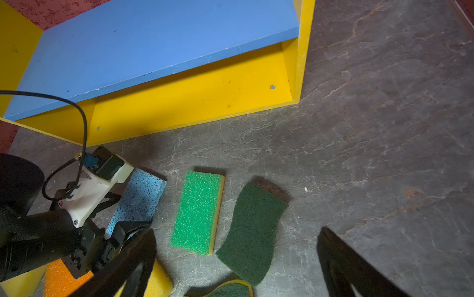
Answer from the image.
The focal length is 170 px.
Query: Is the light blue sponge less or more of a hazard to an arm working on the right side of the view than to one on the left?
Result: less
Query: After exchanging the two side halves of this picture, would the left half contain the light blue sponge?
Result: no
Query: If the blue board at (129, 42) were pushed sideways toward the image's nearest edge, would it go left or right?
Result: left
